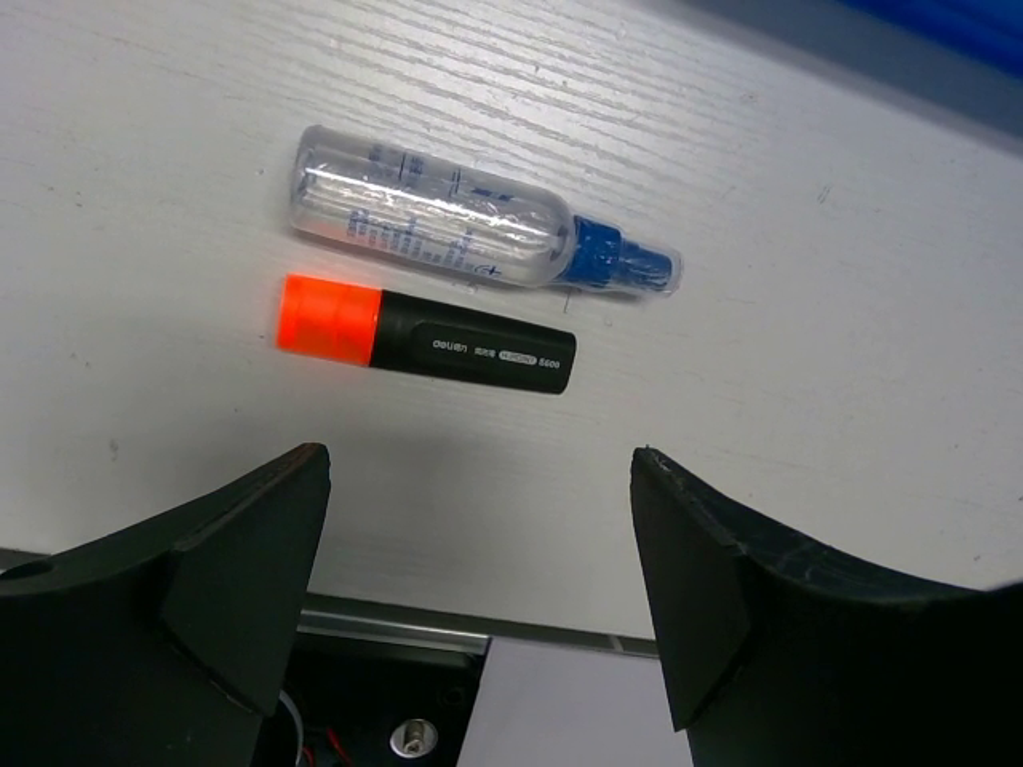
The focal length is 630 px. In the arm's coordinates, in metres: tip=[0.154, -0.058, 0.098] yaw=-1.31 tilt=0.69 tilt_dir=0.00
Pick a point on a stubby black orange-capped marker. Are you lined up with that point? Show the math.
Stubby black orange-capped marker: pixel (336, 320)
Where the gripper would land if lowered straight down: (438, 381)
Offset right in the image ~ -0.035 m
Offset up in the image ~ 0.025 m
Image right, in the arm's axes = (cos(yaw), sin(yaw)) = (cos(-1.31), sin(-1.31)) = (0.258, -0.966)
Image up, in the arm's axes = (-sin(yaw), cos(yaw)) = (0.966, 0.258)
Move = offset right * image right + offset up * image up = -0.035 * (0.258, -0.966) + 0.025 * (0.966, 0.258) = (0.015, 0.040) m
New position = tip + move = (0.154, -0.058) + (0.015, 0.040) = (0.169, -0.018) m
Length of the move = sqrt(0.015**2 + 0.040**2) = 0.043 m
Lined up (within 0.02 m)? 0.043 >= 0.02, so no
